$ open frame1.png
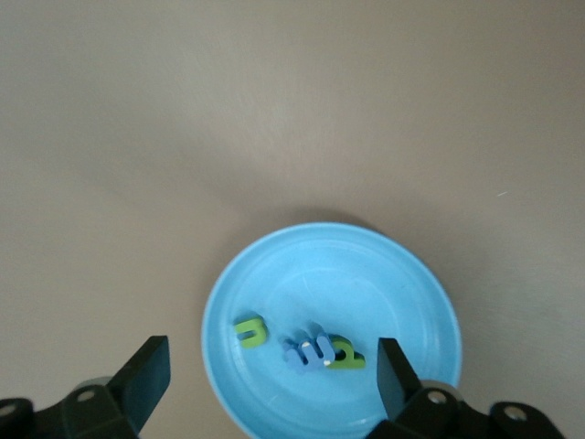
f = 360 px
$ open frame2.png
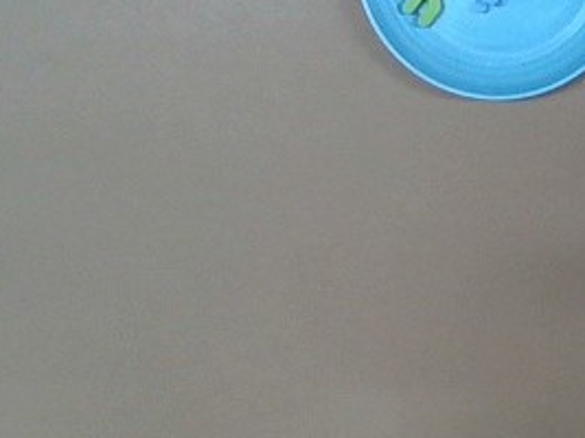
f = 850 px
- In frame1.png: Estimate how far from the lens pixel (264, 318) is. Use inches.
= 11.8
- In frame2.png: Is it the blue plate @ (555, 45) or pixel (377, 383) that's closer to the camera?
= blue plate @ (555, 45)
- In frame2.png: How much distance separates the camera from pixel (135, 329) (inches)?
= 27.8
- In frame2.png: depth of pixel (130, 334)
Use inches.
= 27.9
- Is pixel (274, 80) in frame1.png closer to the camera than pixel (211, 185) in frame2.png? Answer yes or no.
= yes
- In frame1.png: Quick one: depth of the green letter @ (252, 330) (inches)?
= 11.8
